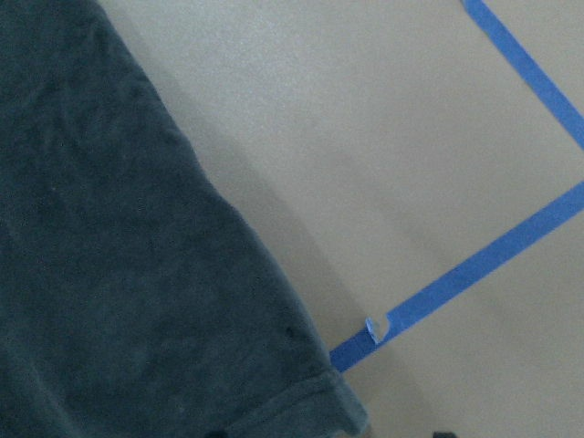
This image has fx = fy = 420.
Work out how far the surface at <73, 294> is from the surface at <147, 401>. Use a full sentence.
The surface at <147, 401> lies at a distance from the surface at <73, 294> of about 5.8 cm.
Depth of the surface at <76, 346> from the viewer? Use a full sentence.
The camera sees the surface at <76, 346> at a depth of 18.3 cm.
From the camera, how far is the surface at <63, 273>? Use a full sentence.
The distance between the lens and the surface at <63, 273> is 19.0 cm.
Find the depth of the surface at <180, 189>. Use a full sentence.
Along the camera's viewing axis, the surface at <180, 189> is 19.2 cm out.
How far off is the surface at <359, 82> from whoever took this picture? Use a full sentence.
Seen from the camera, the surface at <359, 82> lies at a depth of 20.3 cm.
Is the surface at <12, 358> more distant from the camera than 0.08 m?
Yep
